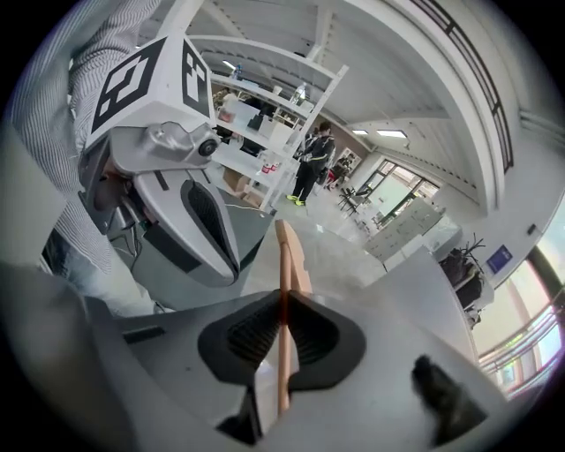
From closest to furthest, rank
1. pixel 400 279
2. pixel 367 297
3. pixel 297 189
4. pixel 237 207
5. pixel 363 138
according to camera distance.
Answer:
pixel 400 279 → pixel 367 297 → pixel 237 207 → pixel 297 189 → pixel 363 138

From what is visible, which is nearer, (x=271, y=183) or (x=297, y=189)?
(x=271, y=183)

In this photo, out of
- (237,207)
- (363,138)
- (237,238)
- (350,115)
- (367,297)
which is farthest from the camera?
(363,138)

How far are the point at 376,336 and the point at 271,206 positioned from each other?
7.387 feet

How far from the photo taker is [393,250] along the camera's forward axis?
8.101ft

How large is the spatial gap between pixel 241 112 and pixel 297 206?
206.3cm

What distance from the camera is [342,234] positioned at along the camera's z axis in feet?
10.167

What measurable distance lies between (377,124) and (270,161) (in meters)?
3.816

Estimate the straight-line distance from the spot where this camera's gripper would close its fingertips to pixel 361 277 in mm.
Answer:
451

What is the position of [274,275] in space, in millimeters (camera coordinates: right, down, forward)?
(-23, 109, 280)

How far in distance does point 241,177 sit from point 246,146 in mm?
846

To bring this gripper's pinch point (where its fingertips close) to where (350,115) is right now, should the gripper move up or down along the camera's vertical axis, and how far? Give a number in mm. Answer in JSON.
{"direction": "up", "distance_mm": 4037}

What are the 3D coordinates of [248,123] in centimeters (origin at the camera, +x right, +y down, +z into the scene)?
(-45.8, -126.7, 137.0)

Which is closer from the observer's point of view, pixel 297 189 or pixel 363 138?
pixel 297 189

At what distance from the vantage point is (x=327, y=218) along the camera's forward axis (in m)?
3.252

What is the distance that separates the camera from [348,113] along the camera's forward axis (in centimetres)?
362.7

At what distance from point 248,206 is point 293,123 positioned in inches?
215.01

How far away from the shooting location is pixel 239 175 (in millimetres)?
1686

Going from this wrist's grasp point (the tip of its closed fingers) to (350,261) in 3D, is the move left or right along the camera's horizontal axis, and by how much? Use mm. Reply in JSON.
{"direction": "right", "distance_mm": 253}

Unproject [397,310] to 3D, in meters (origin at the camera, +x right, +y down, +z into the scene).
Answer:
(0.213, 0.161, 0.182)

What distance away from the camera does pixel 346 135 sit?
5072 mm

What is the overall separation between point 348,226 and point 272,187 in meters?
2.914

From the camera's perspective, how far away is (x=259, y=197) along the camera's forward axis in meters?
1.856

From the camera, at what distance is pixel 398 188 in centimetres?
355.4

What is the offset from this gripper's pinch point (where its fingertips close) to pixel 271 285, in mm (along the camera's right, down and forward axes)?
(-22, 70, 152)

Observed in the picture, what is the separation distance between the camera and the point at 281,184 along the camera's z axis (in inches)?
85.70
